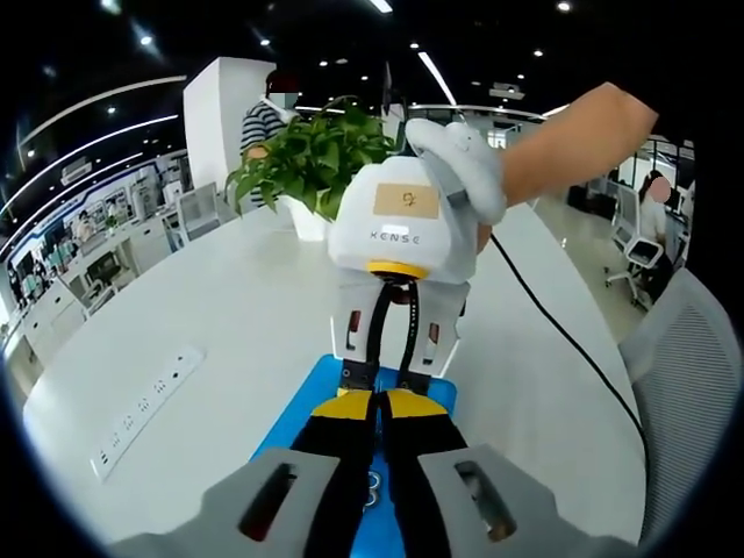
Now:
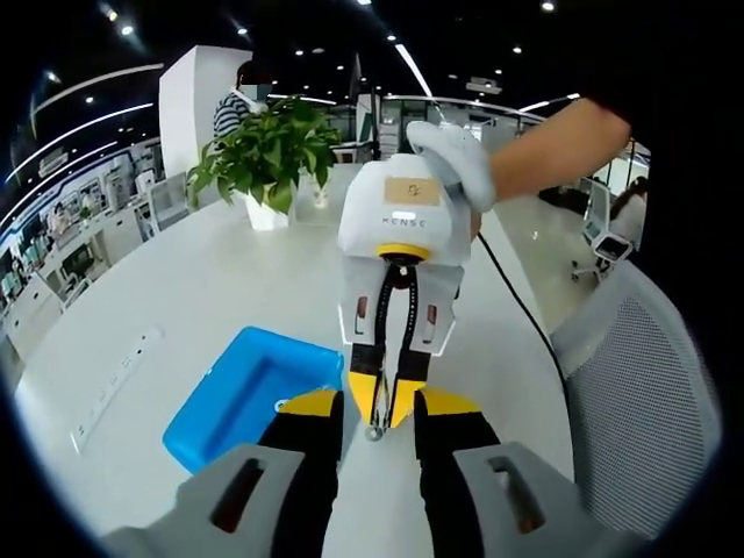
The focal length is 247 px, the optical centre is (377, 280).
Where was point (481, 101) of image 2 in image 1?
[505, 107]
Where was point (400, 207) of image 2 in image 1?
moved
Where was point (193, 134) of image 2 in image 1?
[221, 144]
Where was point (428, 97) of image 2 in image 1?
[452, 105]
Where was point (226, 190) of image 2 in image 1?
[269, 196]
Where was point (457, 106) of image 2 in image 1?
[480, 113]
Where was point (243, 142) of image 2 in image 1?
[288, 146]
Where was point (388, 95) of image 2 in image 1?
[413, 105]
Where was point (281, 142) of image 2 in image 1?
[338, 144]
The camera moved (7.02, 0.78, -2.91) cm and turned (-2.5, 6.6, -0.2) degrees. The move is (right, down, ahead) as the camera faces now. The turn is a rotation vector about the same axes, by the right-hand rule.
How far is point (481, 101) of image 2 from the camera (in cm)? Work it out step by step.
In image 1: (505, 107)
Lens distortion: too large to triangulate
Depth by eye ≈ 434.7 cm
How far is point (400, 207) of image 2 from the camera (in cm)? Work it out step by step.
In image 1: it moved, so can't triangulate
Depth by eye ≈ 10.3 cm
